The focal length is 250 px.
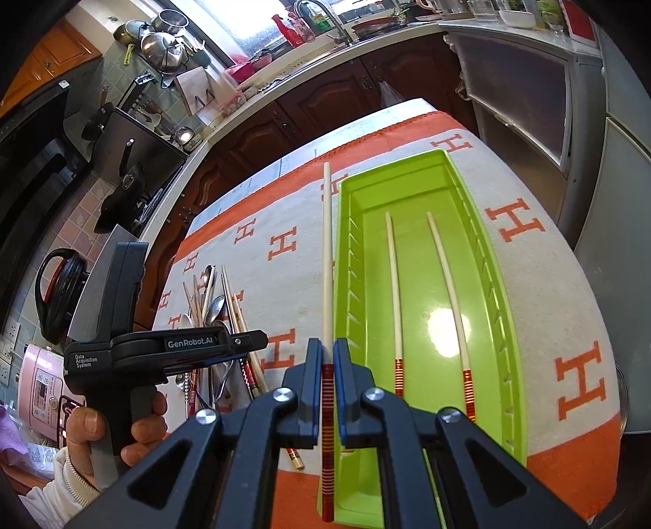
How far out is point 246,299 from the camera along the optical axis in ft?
1.01

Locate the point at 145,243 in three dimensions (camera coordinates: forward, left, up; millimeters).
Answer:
(157, 143, 29)

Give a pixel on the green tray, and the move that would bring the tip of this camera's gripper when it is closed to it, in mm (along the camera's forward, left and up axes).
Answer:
[499,285], offset (-7, -102, 33)

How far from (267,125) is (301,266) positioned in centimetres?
85.3

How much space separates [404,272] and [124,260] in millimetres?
228

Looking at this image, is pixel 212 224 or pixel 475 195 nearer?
pixel 475 195

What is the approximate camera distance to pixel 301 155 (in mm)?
462

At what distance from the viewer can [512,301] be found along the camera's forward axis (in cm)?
14.9

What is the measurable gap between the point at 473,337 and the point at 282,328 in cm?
18.2

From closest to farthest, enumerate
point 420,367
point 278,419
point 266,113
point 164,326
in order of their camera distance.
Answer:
point 278,419, point 420,367, point 164,326, point 266,113

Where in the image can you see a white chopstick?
(328, 261)

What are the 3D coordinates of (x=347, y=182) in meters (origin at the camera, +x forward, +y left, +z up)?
(0.248, -0.022, 0.103)

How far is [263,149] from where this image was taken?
93.2cm

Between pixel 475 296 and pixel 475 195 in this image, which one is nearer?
pixel 475 296

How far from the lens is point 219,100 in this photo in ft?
3.30

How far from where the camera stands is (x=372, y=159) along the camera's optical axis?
12.68 inches

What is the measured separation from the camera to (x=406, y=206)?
0.24m

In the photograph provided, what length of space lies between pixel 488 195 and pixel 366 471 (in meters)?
0.27

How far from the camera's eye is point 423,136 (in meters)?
0.29
